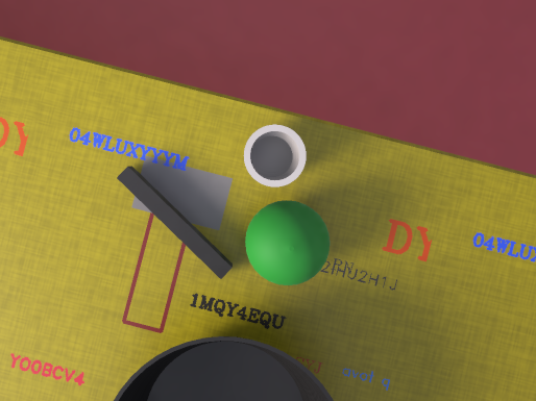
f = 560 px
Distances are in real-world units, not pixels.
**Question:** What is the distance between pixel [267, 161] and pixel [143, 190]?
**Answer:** 68 mm

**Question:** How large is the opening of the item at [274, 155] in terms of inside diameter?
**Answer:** 25 mm

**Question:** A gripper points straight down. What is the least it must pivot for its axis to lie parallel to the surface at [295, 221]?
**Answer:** 53°

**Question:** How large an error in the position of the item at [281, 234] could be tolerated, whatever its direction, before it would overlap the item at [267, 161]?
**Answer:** 8 mm

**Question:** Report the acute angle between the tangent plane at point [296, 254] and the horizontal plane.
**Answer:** 11°

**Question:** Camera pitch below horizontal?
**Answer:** 85°

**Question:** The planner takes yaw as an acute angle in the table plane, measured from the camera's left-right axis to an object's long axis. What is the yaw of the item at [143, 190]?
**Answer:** 44°

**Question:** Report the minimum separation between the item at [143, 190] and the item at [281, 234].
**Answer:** 11 mm

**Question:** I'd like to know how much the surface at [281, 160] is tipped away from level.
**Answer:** 0°

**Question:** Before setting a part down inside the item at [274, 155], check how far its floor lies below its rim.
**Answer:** 24 mm

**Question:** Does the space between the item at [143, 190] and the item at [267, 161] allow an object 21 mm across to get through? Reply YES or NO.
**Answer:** YES

